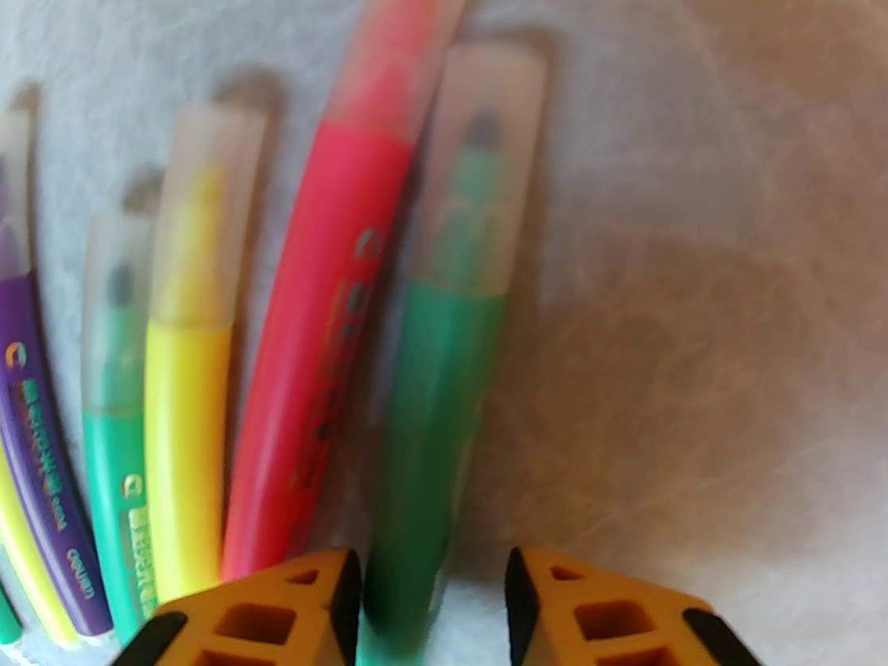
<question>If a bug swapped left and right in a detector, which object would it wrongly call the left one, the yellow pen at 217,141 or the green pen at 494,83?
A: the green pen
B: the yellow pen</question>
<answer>A</answer>
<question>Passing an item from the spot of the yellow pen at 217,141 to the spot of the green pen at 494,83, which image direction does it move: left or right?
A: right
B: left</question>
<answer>A</answer>
